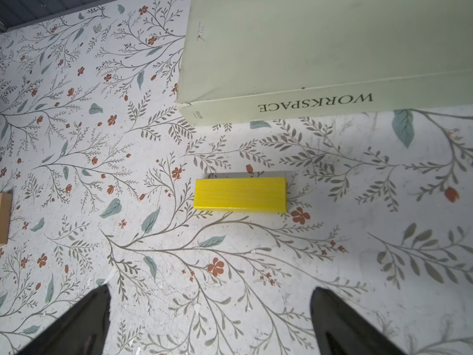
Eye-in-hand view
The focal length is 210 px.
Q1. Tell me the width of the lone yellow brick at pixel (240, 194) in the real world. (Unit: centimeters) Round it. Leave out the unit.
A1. 3

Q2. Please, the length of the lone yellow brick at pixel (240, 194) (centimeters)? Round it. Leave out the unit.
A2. 9

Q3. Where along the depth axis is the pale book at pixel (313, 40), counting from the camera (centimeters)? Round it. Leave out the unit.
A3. 19

